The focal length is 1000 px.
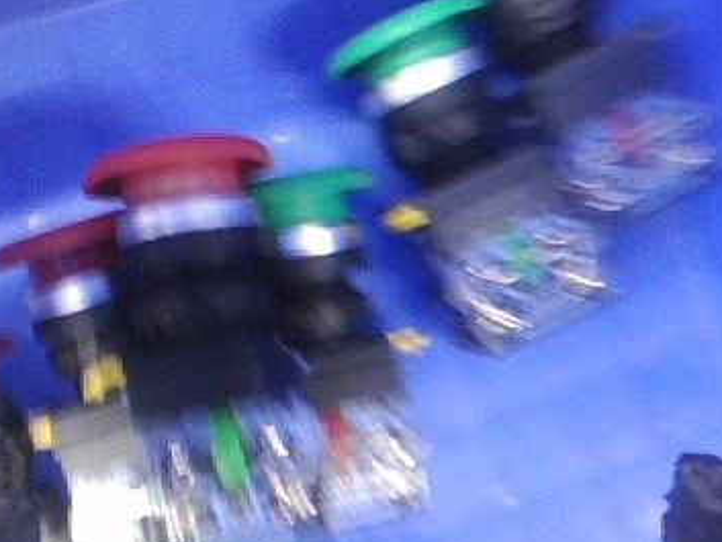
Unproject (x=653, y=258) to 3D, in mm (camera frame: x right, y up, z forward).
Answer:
(76, 3, 261)

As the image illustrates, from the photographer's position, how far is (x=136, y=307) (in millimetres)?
193

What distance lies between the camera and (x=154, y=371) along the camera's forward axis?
0.185 metres

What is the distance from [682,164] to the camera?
23.6cm

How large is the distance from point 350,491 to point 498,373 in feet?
0.183

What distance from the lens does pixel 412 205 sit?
226mm

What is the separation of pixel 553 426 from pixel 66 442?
11.9 cm

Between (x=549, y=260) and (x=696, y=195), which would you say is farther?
(x=696, y=195)

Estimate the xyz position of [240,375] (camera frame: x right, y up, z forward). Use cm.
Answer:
(-2.2, -1.9, 18.6)

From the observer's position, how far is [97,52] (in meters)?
0.242

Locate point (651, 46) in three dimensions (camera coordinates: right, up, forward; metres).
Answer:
(0.067, 0.052, 0.236)

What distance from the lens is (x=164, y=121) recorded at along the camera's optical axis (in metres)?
0.244

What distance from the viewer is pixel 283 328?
218 millimetres

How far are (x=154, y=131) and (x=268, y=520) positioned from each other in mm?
102

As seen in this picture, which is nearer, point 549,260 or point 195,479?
point 195,479

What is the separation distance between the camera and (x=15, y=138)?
0.237 meters

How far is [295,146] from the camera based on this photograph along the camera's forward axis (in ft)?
0.813

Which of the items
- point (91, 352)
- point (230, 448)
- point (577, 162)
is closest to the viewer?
point (230, 448)

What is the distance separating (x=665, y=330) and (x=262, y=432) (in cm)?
12.2

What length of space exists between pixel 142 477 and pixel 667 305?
5.50 inches

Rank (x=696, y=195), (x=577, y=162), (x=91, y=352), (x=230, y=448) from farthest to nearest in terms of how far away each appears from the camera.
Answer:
1. (x=696, y=195)
2. (x=577, y=162)
3. (x=91, y=352)
4. (x=230, y=448)

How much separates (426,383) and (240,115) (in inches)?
3.17

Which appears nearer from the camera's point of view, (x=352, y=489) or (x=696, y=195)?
(x=352, y=489)
